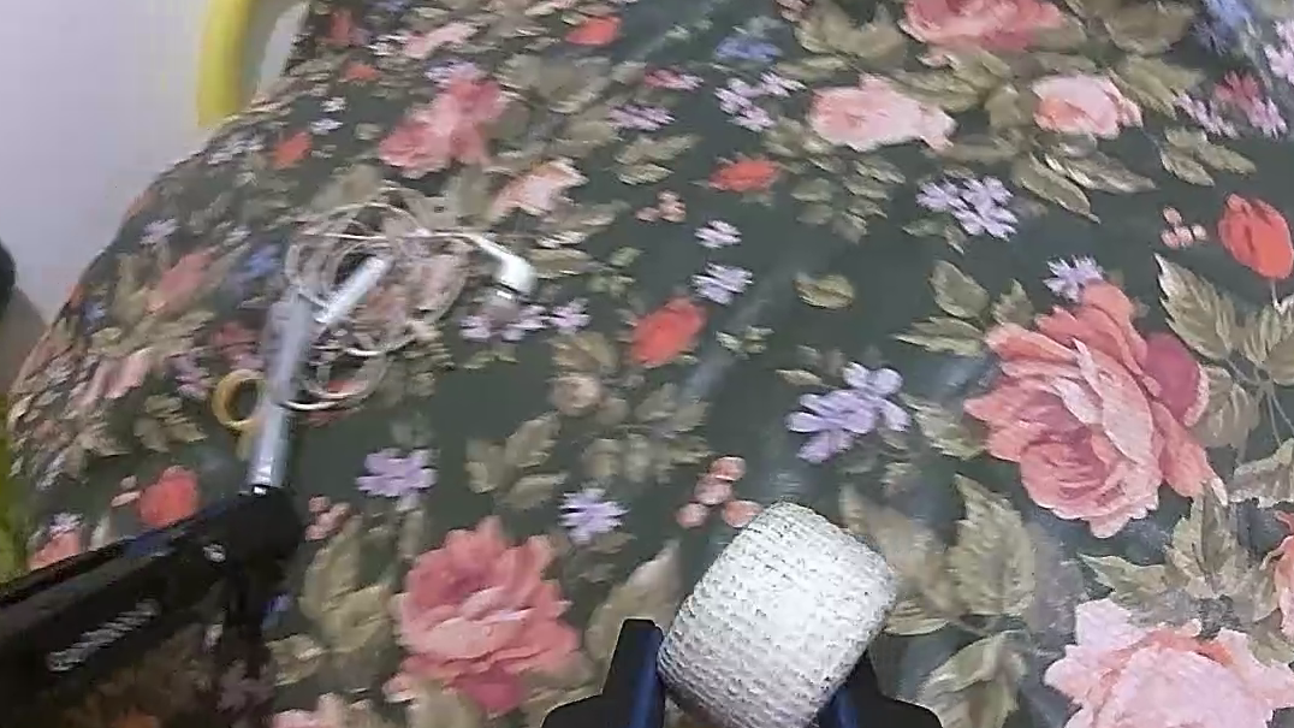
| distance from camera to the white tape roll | 0.101 metres. |
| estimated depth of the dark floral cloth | 0.160 metres. |
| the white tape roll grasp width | 0.025 metres. |
